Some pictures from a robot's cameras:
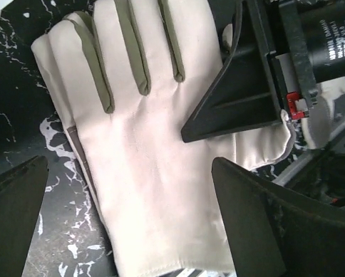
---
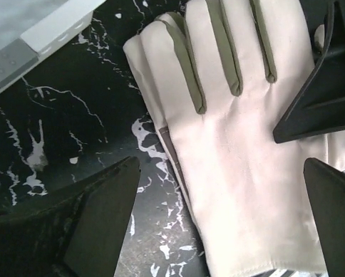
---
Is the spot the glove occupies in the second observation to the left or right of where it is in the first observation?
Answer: Right
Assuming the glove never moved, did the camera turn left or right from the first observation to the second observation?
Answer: Left
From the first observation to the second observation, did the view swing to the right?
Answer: No
